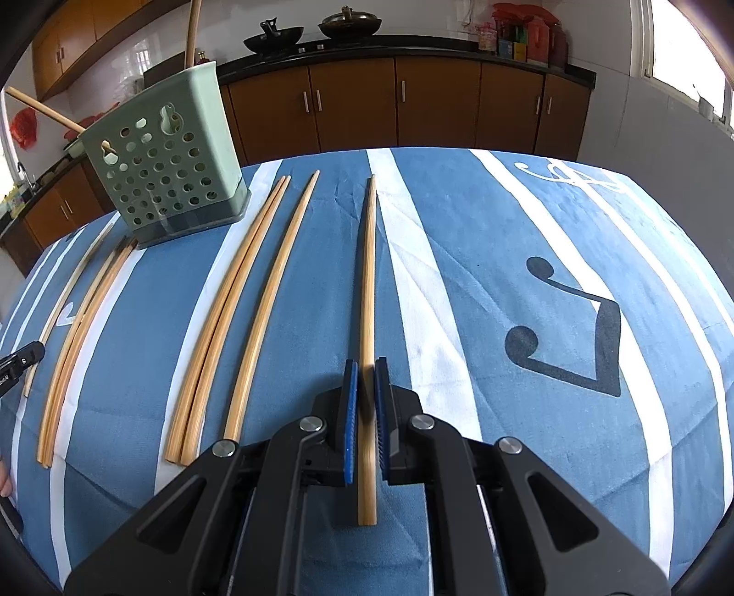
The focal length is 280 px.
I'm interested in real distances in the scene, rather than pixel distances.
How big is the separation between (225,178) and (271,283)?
110 millimetres

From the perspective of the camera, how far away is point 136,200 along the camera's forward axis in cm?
18.1

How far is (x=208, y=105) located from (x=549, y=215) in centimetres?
29.9

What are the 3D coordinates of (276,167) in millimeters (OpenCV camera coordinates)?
(-104, -151, 292)

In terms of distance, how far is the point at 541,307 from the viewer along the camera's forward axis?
5.78 inches

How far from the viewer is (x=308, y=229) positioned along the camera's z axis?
20.7 cm

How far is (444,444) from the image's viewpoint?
65 mm

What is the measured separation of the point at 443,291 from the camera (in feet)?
0.52

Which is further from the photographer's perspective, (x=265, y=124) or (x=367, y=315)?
(x=265, y=124)

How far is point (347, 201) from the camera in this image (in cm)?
22.9

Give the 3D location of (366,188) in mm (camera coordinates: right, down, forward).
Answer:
(0, -99, 242)

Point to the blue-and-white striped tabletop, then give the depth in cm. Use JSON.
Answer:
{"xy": [528, 257], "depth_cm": 17.6}

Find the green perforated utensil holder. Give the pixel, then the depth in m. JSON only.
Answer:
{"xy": [170, 170], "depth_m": 0.171}

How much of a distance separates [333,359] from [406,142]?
135.8 cm

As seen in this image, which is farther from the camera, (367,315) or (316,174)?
(316,174)

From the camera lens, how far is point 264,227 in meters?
0.21

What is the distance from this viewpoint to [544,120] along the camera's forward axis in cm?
107.0

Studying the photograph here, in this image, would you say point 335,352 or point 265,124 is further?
point 265,124

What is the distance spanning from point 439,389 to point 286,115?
134.0 centimetres
